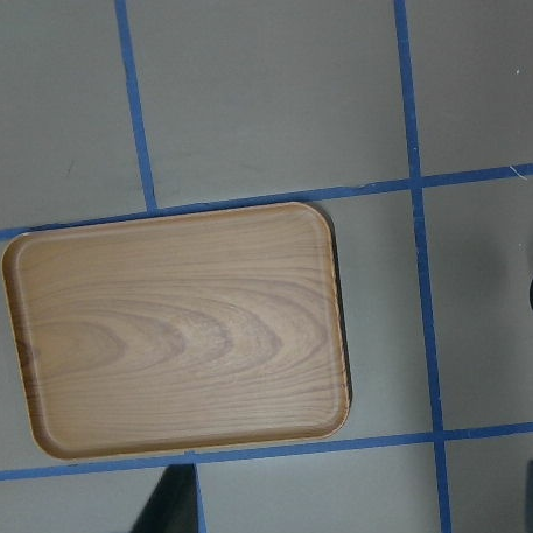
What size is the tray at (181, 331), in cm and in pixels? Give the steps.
Actual size ≈ 31.4 cm
Edge pixels: (17, 352), (339, 316)
Size in pixels = √((339 − 17)² + (352 − 316)²) = 324 px
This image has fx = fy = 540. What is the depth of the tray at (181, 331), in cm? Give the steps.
Depth = focal length × actual size / size in pixels = 540 × 31.4 / 324 = 52.3 cm
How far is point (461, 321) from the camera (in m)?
0.505
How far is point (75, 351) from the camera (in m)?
0.523
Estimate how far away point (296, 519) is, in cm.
53.8
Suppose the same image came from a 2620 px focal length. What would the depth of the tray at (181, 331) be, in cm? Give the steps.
Depth = focal length × actual size / size in pixels = 2620 × 31.4 / 324 = 253.9 cm
